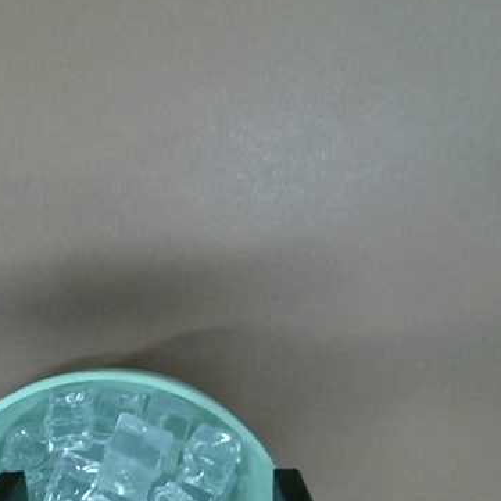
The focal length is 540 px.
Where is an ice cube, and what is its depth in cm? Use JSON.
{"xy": [68, 487], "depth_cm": 21.8}
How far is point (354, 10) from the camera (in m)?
0.22
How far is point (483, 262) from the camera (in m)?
0.23
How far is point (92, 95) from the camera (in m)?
0.22
